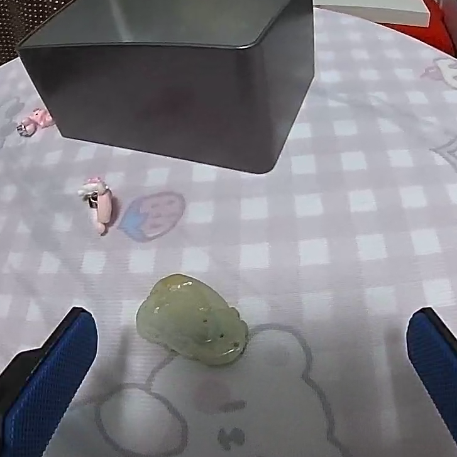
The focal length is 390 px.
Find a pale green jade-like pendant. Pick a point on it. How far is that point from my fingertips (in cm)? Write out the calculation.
Where the fingertips would meet: at (254, 310), depth ≈ 12.9 cm
Pale green jade-like pendant: at (183, 314), depth ≈ 13.7 cm
Forward = object depth - fingertip depth = 13.7 - 12.9 = 0.8 cm
Right of the fingertips ≈ -2.6 cm
Down from the fingertips ≈ 0.4 cm
Total distance = √(forward² + right² + down²) = √(0.8² + (-2.6)² + 0.4²) = 2.7 cm
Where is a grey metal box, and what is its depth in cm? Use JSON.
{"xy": [190, 65], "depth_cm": 14.5}
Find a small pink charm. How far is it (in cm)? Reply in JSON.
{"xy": [92, 192], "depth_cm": 18.2}
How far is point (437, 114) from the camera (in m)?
0.199
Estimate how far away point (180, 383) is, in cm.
12.9
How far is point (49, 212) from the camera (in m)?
0.187
